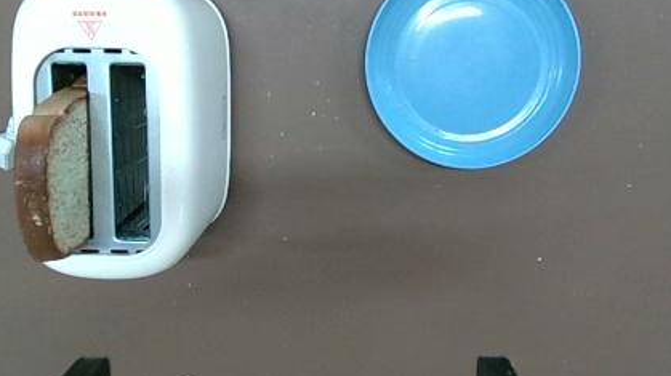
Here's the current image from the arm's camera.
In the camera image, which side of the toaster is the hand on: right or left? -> right
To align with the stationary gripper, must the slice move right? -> yes
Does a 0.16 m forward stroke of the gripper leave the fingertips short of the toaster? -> yes
